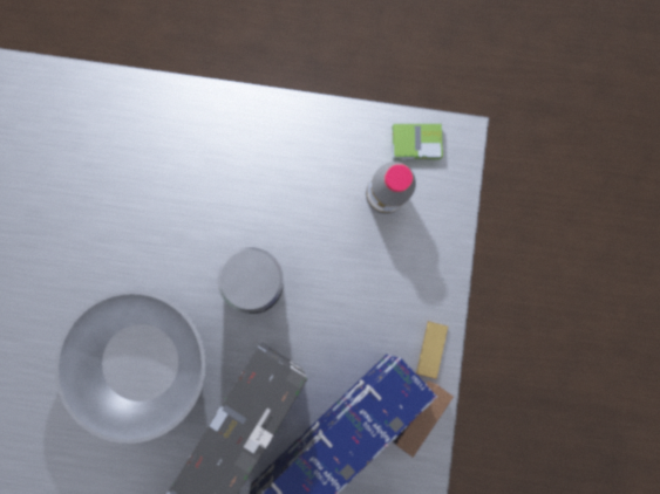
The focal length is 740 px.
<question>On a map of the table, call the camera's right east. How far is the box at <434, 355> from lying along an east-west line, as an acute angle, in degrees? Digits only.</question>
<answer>76</answer>
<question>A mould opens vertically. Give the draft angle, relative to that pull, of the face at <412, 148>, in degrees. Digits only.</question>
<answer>90</answer>
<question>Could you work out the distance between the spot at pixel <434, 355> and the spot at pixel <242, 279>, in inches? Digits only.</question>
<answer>10.6</answer>
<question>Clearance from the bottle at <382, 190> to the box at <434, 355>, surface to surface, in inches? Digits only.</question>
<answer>5.6</answer>
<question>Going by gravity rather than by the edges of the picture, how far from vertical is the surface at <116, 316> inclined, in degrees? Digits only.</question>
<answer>42</answer>
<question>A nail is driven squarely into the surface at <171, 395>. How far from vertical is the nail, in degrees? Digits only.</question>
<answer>43</answer>
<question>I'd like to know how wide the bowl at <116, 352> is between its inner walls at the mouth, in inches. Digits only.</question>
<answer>6.5</answer>
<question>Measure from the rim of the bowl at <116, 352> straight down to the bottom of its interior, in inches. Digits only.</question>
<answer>2.4</answer>
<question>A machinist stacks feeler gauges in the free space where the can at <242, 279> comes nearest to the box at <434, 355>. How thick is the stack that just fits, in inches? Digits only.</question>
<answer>7.3</answer>
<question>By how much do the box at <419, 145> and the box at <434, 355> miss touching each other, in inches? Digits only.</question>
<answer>8.1</answer>
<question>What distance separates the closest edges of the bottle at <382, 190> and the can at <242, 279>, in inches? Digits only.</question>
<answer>5.5</answer>
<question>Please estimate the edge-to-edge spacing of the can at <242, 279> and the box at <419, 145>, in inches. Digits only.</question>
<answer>8.0</answer>
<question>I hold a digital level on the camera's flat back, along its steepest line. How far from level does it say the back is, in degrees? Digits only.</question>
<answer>7</answer>
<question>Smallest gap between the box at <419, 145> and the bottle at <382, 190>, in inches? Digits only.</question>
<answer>0.8</answer>
